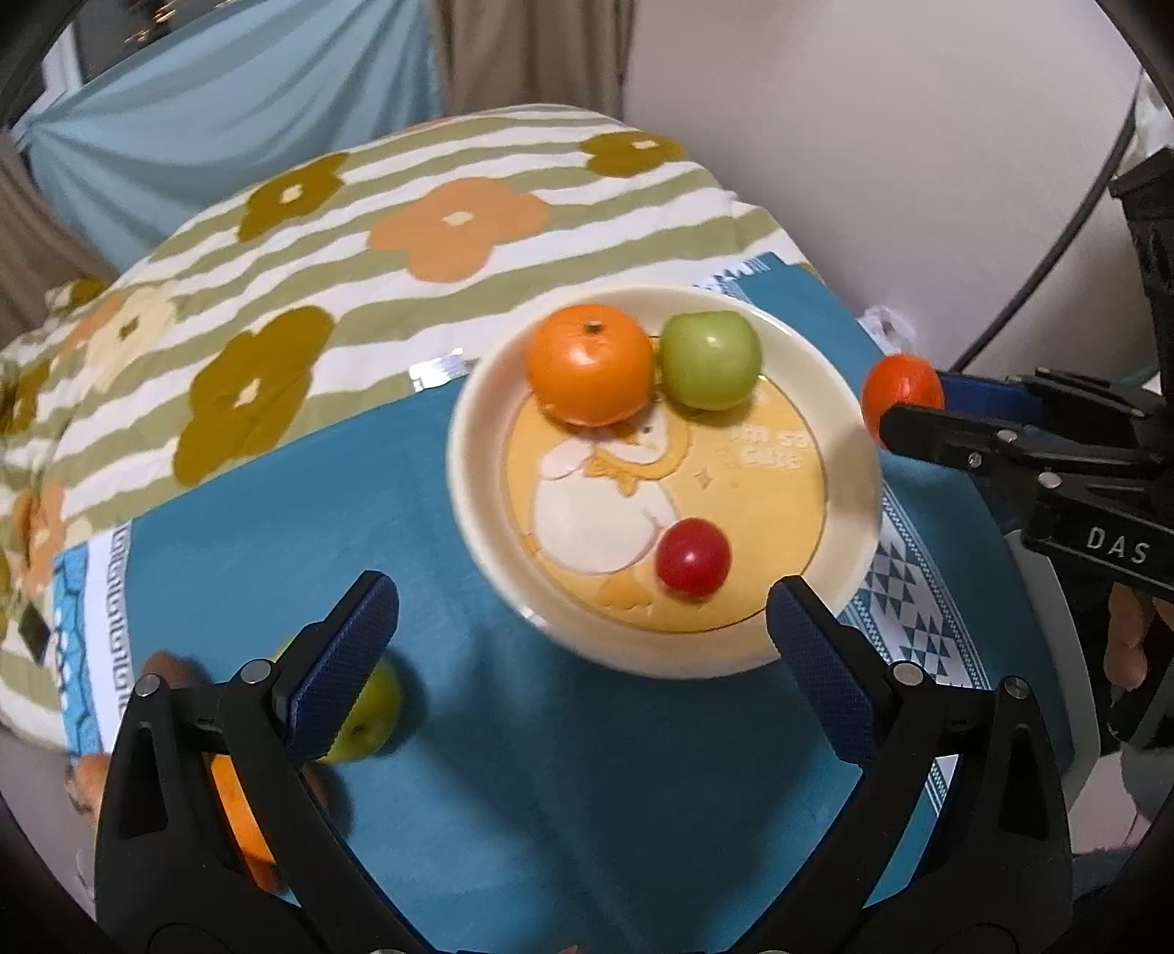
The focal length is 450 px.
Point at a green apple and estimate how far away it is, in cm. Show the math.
Pixel: (711, 352)
Endpoints: (710, 311), (710, 410)
Span in the image = 410 - 311 = 99 px
Actual span ≈ 4.7 cm
Depth = focal length · actual span / span in the image = 450 · 4.7 / 99 = 21.4 cm
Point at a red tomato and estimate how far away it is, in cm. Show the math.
Pixel: (690, 551)
Endpoints: (675, 594), (711, 523)
Span in the image = √((711 - 675)² + (594 - 523)²) = 80 px
Actual span ≈ 3.1 cm
Depth = focal length · actual span / span in the image = 450 · 3.1 / 80 = 17.4 cm
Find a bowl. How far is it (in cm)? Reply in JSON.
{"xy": [564, 514], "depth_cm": 20.1}
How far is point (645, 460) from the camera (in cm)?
21.7
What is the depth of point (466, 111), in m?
0.970
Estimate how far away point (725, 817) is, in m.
0.137
